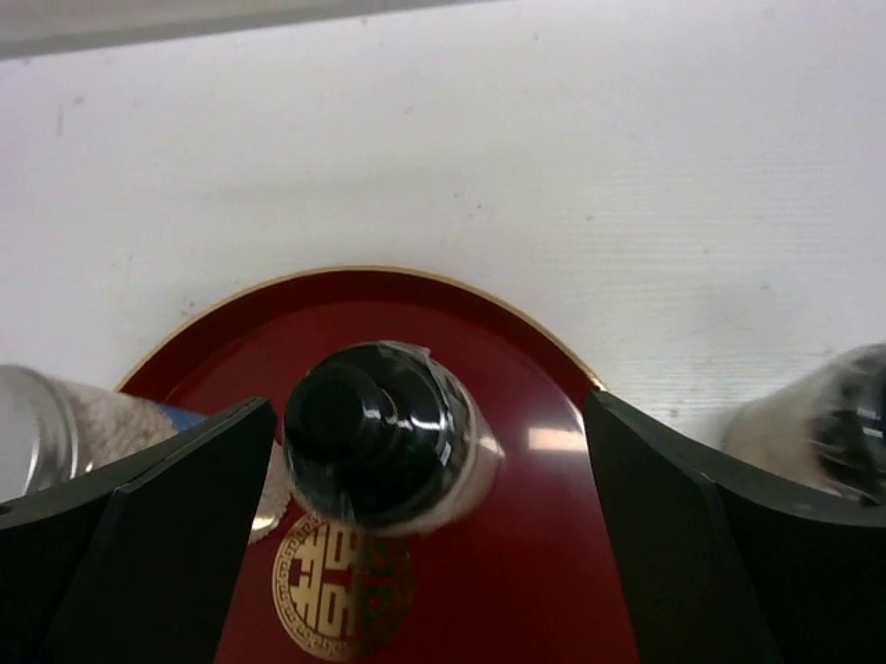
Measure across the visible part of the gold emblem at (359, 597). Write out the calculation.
Real size: about 6.8 cm
Edge pixels: (273, 575), (407, 610)
Size in pixels = sqrt((407 - 273)^2 + (610 - 575)^2) = 138 px
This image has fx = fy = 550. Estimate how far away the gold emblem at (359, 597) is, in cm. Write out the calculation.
Distance = focal length * real size / size in pixels = 550 * 6.8 / 138 = 27.1 cm
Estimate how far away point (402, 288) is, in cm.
28.3
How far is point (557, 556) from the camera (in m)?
0.245
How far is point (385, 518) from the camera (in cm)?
15.5
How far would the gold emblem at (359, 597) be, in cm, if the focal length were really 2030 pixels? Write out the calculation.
Distance = focal length * real size / size in pixels = 2030 * 6.8 / 138 = 100.0 cm
